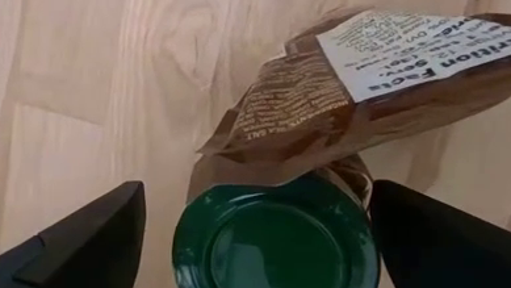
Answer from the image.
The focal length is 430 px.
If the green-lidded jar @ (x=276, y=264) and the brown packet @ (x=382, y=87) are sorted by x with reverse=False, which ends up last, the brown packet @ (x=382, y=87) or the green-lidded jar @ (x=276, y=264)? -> the brown packet
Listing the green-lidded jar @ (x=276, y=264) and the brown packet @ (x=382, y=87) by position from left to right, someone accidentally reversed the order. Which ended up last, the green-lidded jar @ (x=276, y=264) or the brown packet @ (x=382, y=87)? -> the green-lidded jar
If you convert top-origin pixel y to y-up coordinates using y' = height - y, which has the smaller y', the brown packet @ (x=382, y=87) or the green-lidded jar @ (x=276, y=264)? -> the green-lidded jar
